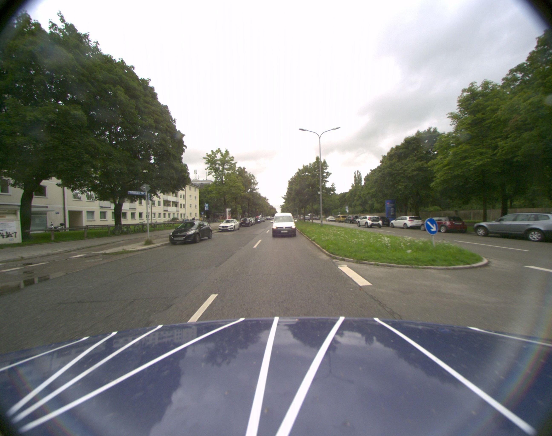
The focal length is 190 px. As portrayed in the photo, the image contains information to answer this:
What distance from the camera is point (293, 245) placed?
10447 millimetres

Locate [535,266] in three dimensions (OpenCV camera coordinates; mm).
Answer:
(7771, 1378, 5840)

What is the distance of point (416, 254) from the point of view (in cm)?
653

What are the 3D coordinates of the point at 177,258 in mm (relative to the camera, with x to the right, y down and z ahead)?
(-4237, 1661, 8285)

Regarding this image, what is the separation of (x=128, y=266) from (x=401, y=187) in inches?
995

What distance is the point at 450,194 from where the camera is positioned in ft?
75.9

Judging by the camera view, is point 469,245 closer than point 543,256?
No

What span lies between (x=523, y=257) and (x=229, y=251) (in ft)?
37.8

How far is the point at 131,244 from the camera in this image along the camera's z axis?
12.5m

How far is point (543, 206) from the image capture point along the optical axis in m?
26.0

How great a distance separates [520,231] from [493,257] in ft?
25.7

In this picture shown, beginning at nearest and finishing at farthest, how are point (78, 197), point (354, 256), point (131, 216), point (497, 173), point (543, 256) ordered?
point (354, 256), point (543, 256), point (497, 173), point (78, 197), point (131, 216)

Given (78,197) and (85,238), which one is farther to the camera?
(78,197)

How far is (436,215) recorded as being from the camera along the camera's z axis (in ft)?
142

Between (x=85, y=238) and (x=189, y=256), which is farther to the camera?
(x=85, y=238)

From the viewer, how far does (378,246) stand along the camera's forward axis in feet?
24.2

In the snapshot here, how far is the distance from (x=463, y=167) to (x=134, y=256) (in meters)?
23.3

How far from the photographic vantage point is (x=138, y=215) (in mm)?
39822

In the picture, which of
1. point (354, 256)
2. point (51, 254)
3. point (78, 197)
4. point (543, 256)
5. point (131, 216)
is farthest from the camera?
point (131, 216)

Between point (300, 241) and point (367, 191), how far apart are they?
3148 centimetres

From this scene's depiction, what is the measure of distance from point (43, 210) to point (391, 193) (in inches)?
1722

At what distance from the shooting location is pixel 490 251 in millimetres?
8020

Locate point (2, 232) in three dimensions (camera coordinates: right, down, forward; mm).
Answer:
(-14795, 648, 10450)
